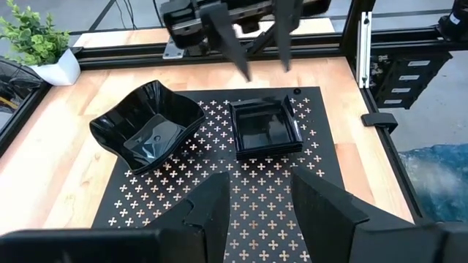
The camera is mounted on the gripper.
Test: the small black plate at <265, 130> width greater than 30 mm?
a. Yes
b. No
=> a
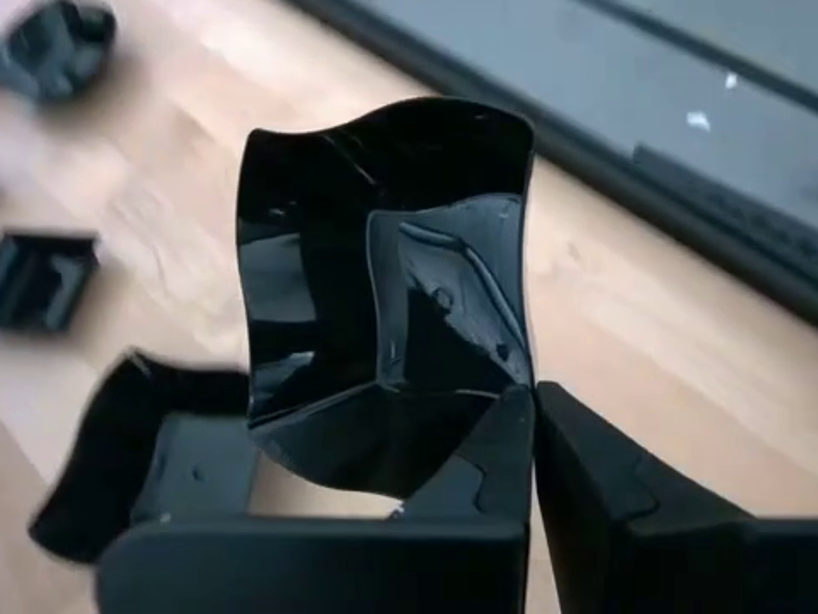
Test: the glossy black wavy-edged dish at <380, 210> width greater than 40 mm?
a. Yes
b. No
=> a
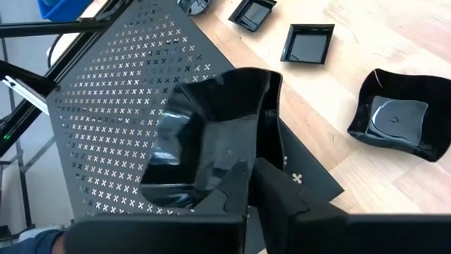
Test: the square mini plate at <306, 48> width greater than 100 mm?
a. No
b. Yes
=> a
